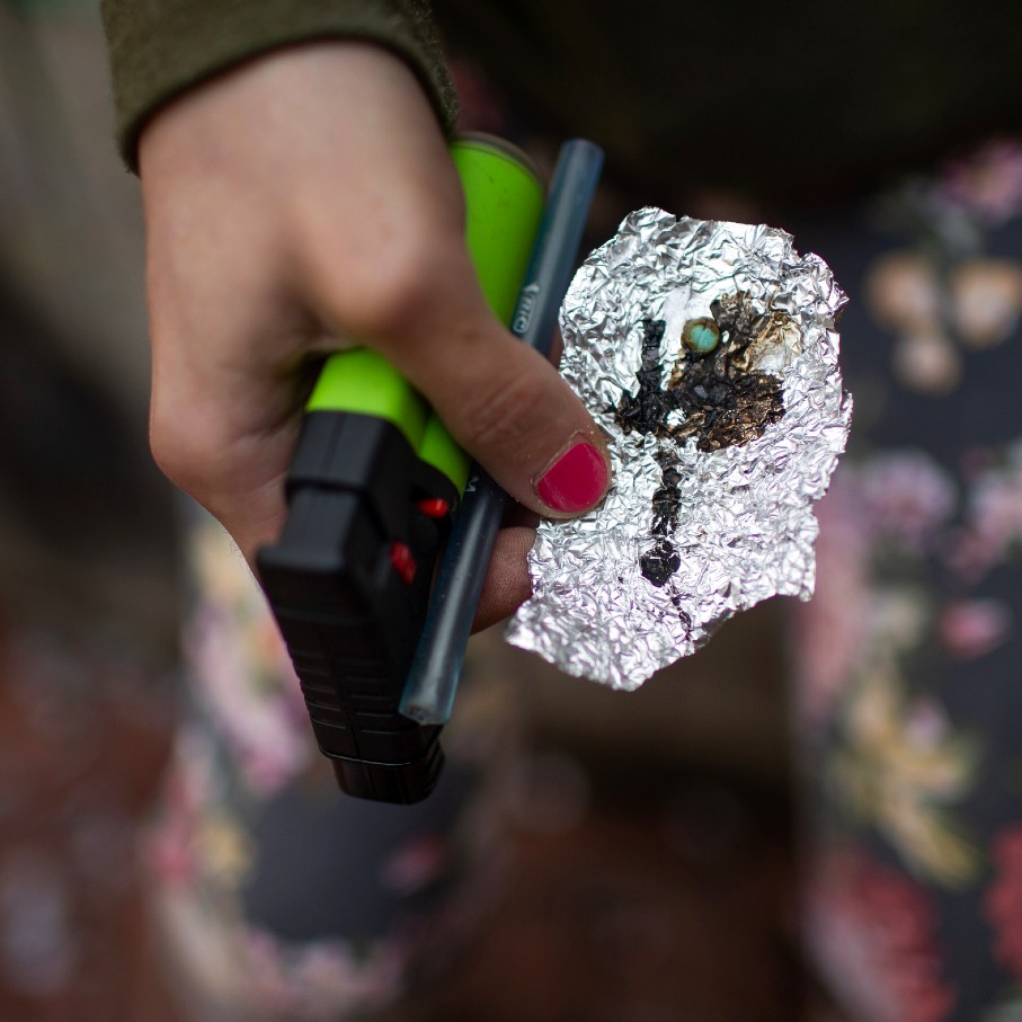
<question>Tell me the distance from the viewpoint to the green lighter.
A: 656 millimeters B: 249 millimeters C: 1065 millimeters D: 404 millimeters</question>
<answer>B</answer>
<question>Which is the more faraway one, the blue-gray pen tube or the spot at (852, 559)?
A: the blue-gray pen tube B: the spot at (852, 559)</question>
<answer>B</answer>
<question>Checking: how far is the crumpled aluminum foil from my camera right now?
A: 137 millimeters B: 288 millimeters C: 65 millimeters D: 31 millimeters</question>
<answer>B</answer>
<question>Compare the depth of the spot at (613, 524) and the spot at (909, 655). Which is farther?
A: the spot at (909, 655) B: the spot at (613, 524)</question>
<answer>A</answer>
